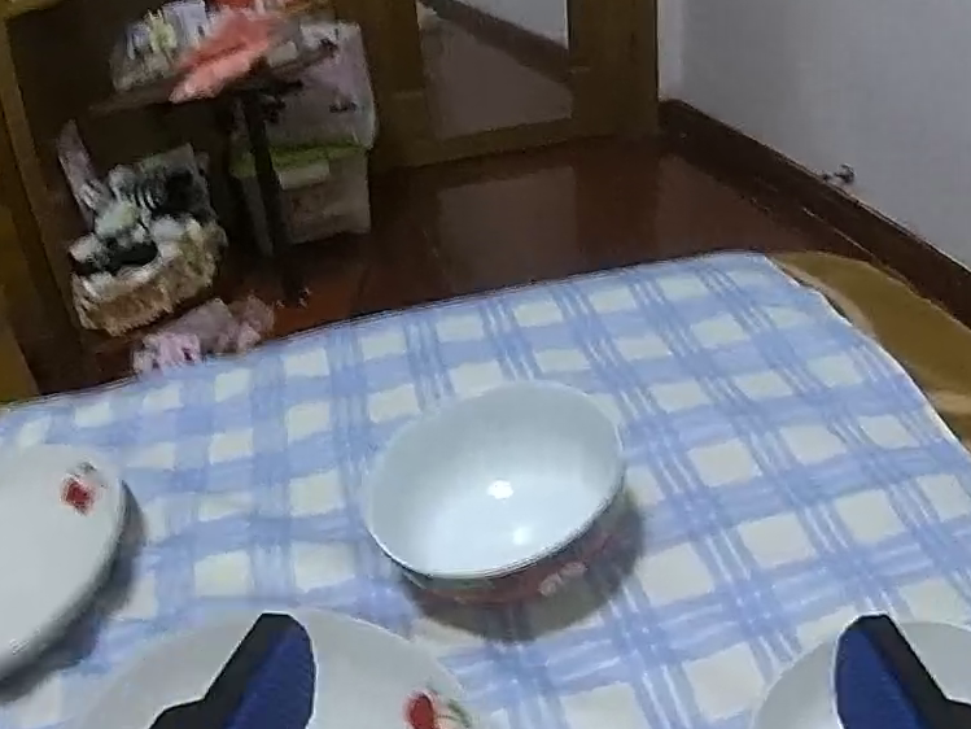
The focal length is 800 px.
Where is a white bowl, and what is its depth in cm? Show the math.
Location: (488, 484)
Opposite edges: (369, 530), (620, 442)
Size in pixels = sqrt((620 - 369)^2 + (530 - 442)^2) = 266 px
Real size ≈ 11.2 cm
Depth = focal length * real size / size in pixels = 800 * 11.2 / 266 = 33.7 cm
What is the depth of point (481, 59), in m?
2.034
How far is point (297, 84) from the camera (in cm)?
120.5
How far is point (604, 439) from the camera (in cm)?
33.8
